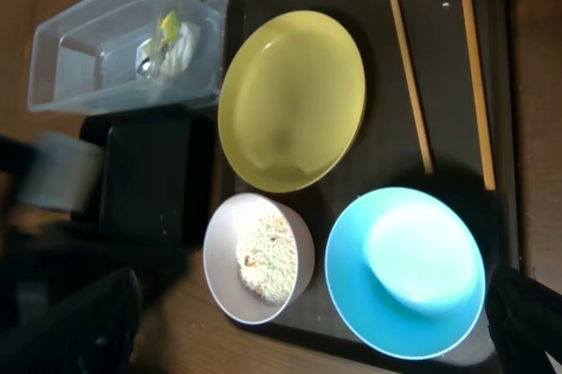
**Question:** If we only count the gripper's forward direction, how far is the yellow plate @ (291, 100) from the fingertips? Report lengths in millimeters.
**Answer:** 320 mm

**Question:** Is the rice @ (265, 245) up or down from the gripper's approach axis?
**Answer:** down

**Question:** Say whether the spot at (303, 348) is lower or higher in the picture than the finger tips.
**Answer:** lower

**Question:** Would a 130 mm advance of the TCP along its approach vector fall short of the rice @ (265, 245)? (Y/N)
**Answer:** Y

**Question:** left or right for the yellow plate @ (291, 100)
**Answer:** left

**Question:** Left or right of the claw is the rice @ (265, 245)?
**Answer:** left

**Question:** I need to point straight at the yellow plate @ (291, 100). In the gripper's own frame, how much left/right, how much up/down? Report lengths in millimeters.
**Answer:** left by 16 mm and down by 40 mm

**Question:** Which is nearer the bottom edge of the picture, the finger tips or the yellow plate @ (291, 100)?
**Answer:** the finger tips

